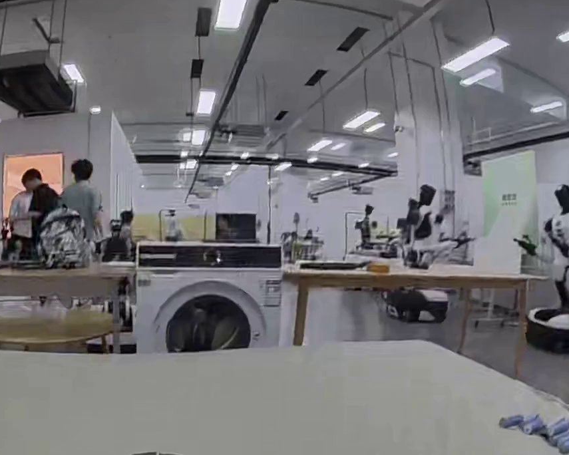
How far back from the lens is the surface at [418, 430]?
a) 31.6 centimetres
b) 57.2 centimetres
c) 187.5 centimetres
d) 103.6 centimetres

b

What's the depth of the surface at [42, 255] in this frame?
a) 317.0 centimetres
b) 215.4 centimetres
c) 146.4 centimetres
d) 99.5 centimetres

c

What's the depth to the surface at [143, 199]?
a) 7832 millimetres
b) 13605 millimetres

a

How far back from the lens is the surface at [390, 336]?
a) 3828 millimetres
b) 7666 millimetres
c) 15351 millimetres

a

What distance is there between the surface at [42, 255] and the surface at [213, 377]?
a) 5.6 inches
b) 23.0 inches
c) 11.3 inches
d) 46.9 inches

d

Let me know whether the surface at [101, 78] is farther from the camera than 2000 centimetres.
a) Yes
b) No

b

